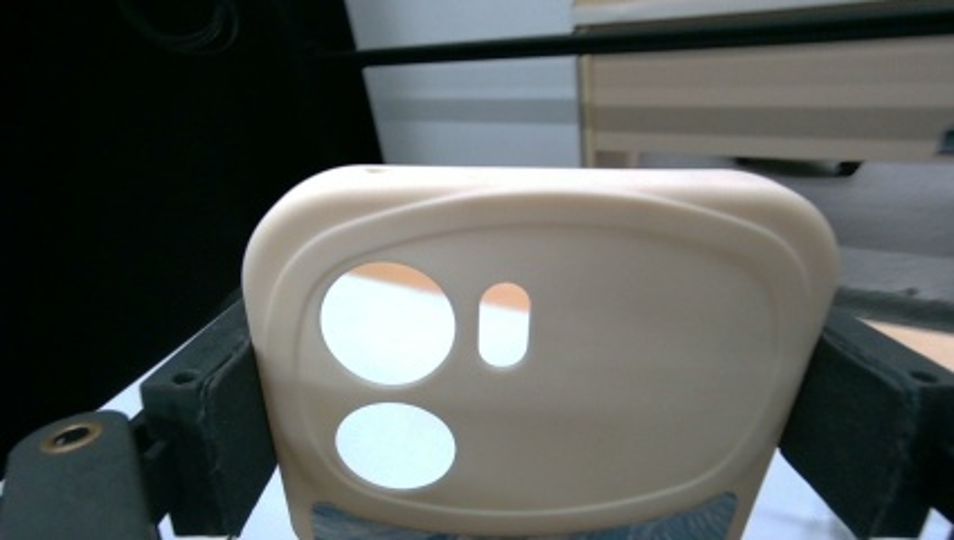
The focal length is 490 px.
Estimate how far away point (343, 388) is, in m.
0.073
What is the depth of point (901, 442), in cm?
6.0
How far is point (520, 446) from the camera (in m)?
0.076
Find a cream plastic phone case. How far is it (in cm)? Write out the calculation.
Pixel: (671, 264)
Opposite edges: (257, 352), (811, 349)
Apparent size = √((811 − 257)² + (352 − 349)²) = 554 px
True size ≈ 8.0 cm
Distance from the camera = focal length × true size ÷ apparent size = 490 × 8.0 ÷ 554 = 7.1 cm
